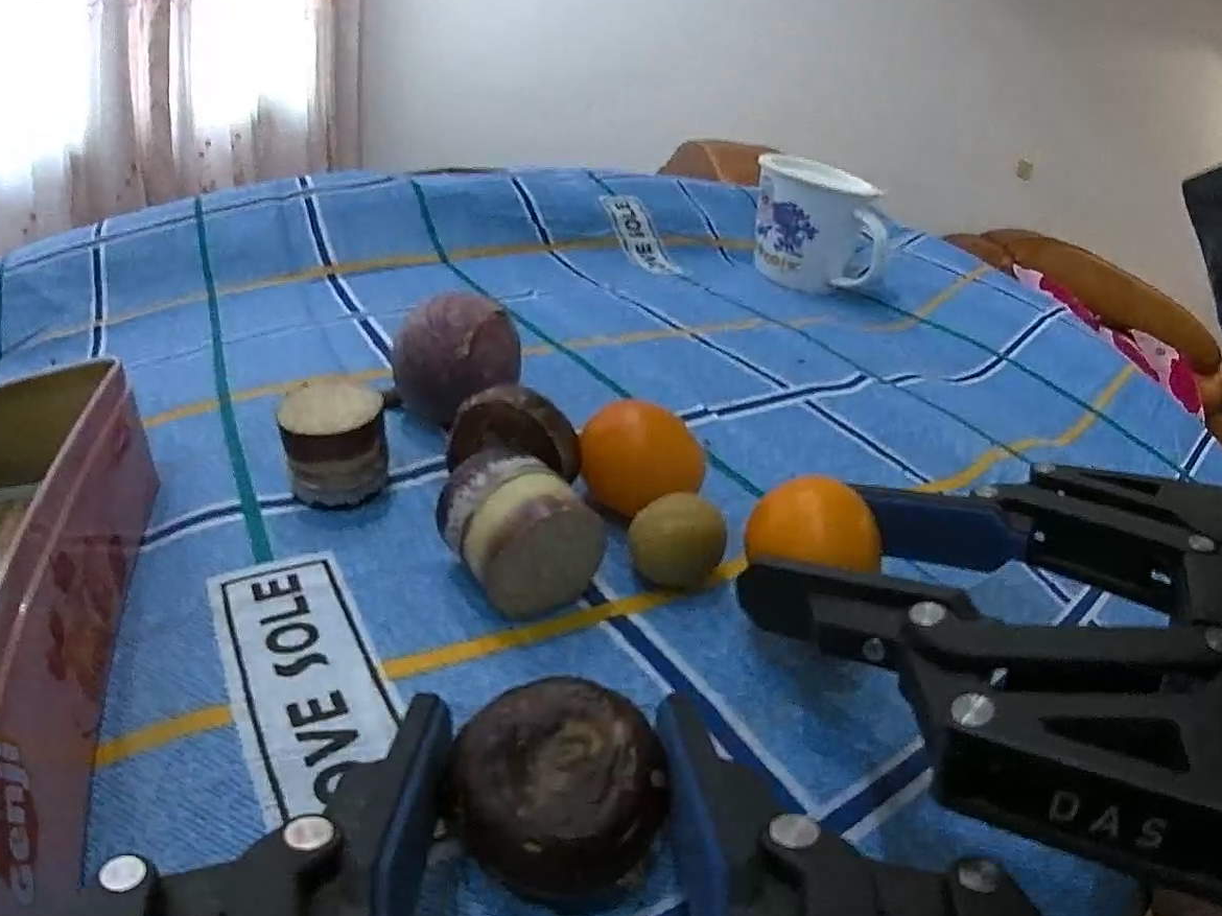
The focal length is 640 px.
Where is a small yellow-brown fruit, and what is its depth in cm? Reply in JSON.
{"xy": [677, 540], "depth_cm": 16.3}
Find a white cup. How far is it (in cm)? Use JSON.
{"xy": [817, 215], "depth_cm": 40.0}
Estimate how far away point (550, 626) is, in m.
0.159
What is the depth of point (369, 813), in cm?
8.3
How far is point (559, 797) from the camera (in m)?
0.097
